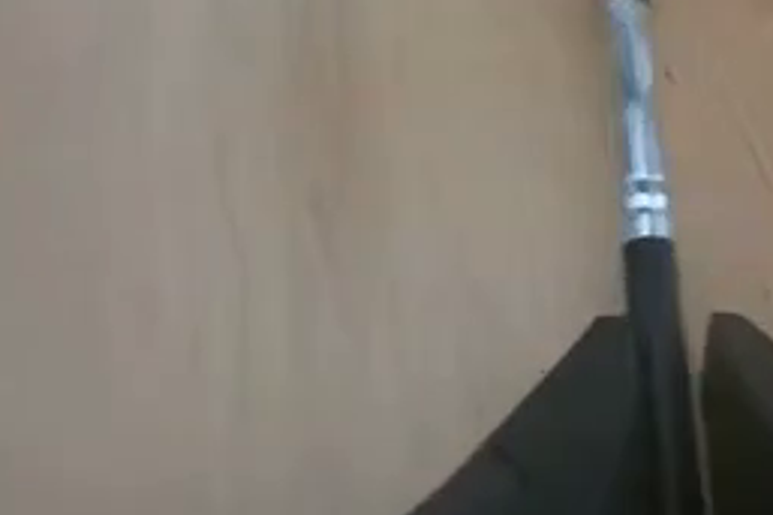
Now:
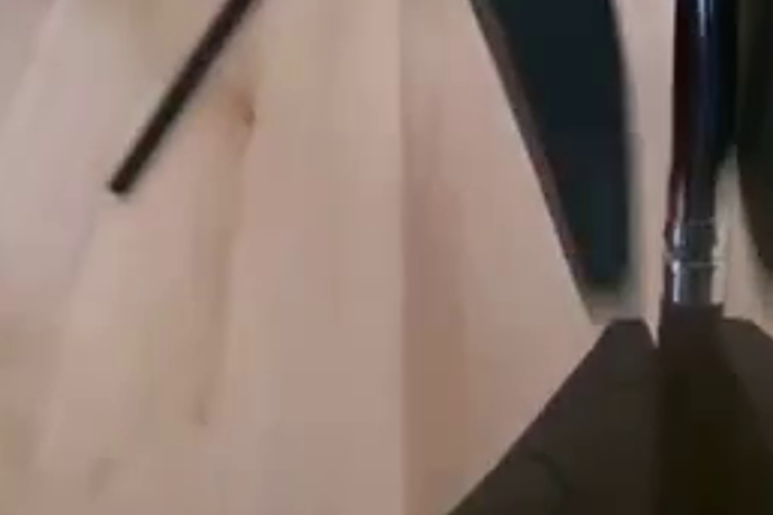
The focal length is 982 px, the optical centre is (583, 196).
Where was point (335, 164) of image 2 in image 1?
out of view
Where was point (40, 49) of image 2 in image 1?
out of view
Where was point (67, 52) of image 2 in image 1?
out of view
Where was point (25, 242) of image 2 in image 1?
out of view
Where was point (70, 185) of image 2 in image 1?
out of view
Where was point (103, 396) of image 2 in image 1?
out of view
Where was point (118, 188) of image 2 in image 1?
out of view
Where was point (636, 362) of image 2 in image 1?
on the gripper
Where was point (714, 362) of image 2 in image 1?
on the gripper
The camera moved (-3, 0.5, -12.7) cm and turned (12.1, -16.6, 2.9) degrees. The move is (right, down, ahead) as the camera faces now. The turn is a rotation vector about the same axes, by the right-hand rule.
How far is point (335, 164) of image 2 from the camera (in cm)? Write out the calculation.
Same point in image 1: out of view, so can't triangulate
Estimated depth: about 26.0 cm
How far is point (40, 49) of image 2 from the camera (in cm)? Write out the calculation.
Same point in image 1: out of view, so can't triangulate
Estimated depth: about 34.0 cm
